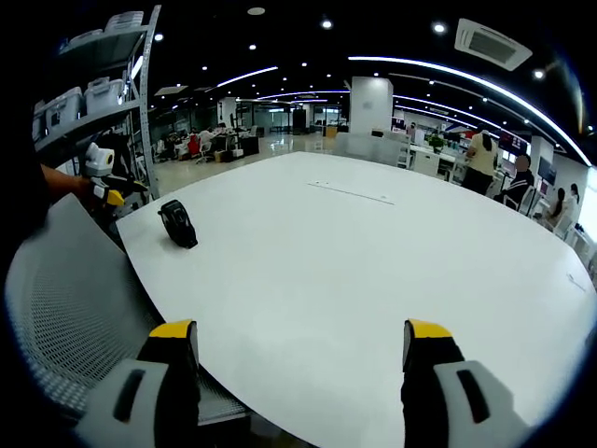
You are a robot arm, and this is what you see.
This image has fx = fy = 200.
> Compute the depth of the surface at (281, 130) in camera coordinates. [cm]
The camera is 530.7 centimeters from the surface at (281, 130).
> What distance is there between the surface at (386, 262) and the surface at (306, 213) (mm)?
roughly 235 millimeters
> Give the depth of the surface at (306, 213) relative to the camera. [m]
0.486 meters.
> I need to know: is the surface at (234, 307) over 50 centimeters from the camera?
No.
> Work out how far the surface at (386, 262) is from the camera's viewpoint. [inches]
12.9 inches from the camera.
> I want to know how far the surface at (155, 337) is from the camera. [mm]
Depth: 75 millimeters.
